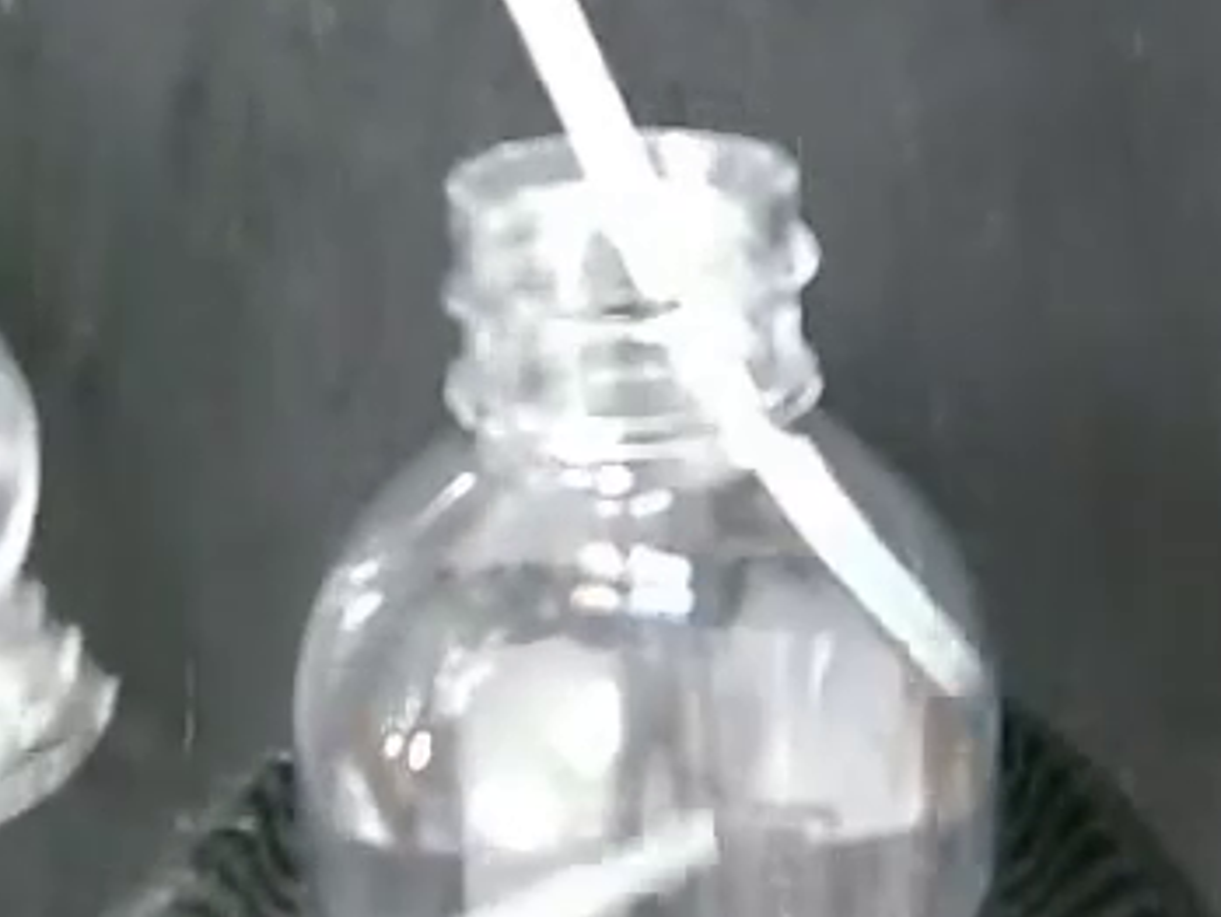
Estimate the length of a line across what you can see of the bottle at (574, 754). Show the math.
True size: about 4.7 cm
Edge pixels: (299, 754), (991, 754)
Size in the image = 991 - 299 = 692 px
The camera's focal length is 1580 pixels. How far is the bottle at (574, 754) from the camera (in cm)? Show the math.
Depth = focal length * true size / size in the image = 1580 * 4.7 / 692 = 10.7 cm
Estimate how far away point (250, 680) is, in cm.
16.1
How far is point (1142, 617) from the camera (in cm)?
15.4
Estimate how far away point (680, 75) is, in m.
0.133
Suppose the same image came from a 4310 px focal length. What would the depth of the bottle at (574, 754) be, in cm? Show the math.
Depth = focal length * true size / size in the image = 4310 * 4.7 / 692 = 29.3 cm
